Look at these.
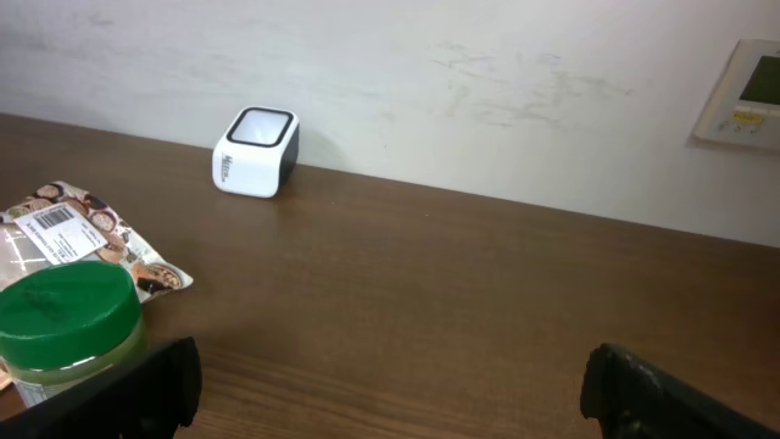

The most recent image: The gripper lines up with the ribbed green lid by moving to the left.
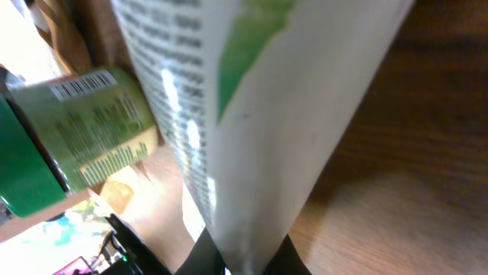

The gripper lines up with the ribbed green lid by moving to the left.
